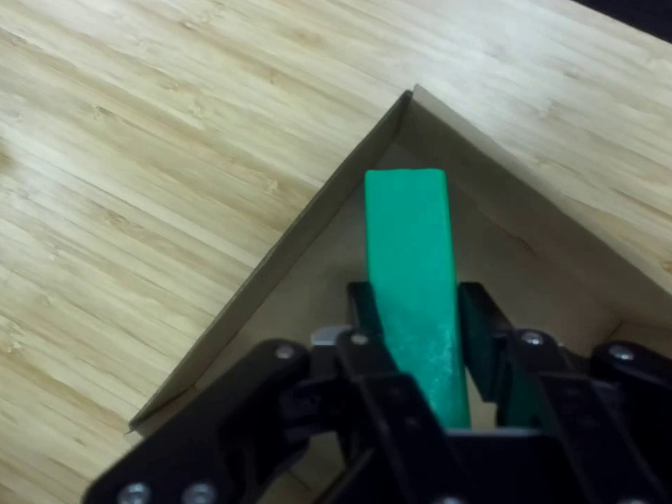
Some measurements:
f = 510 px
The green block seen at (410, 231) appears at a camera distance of 6.7 in.
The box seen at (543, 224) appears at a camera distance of 8.8 in.
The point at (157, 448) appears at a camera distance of 3.5 in.
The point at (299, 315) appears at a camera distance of 10.5 in.
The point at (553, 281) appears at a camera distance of 10.4 in.
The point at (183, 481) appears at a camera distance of 3.2 in.
